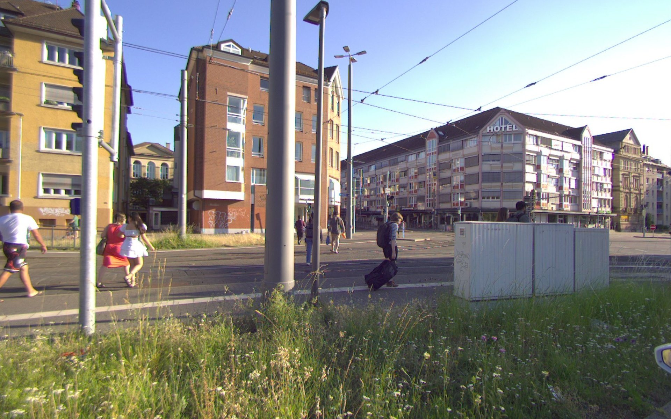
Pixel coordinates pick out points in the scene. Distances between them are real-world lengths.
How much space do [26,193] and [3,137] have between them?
5.51 m

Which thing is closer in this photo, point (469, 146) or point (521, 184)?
point (521, 184)

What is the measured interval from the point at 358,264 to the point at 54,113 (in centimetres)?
2907

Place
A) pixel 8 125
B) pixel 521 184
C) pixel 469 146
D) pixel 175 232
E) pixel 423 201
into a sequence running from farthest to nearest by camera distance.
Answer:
pixel 423 201 > pixel 469 146 > pixel 521 184 > pixel 8 125 > pixel 175 232

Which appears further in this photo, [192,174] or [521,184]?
[521,184]

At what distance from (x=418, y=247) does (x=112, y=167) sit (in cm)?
2922

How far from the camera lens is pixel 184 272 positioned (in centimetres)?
857

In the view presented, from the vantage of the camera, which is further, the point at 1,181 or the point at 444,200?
the point at 444,200

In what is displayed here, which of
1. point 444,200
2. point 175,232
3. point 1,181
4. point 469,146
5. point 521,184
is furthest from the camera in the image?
point 444,200

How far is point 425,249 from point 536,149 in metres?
52.9

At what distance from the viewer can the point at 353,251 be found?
567 inches

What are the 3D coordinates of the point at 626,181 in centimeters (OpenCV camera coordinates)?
(6362, -661, 7590)

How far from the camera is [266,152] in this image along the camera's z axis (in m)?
4.35

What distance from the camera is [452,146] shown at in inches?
2513

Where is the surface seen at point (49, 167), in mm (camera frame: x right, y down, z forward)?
(-22047, -3288, 26330)

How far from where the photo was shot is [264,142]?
173 inches

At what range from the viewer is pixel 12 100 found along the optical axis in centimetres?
2532

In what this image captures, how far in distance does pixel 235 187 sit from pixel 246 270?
1031 inches

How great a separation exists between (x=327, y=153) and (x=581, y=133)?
174ft

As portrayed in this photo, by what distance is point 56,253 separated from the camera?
11.5m

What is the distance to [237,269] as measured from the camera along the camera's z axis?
8.96 m

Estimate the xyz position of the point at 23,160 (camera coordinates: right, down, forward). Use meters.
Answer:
(-23.37, -3.66, 25.59)

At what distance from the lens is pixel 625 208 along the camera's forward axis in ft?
244
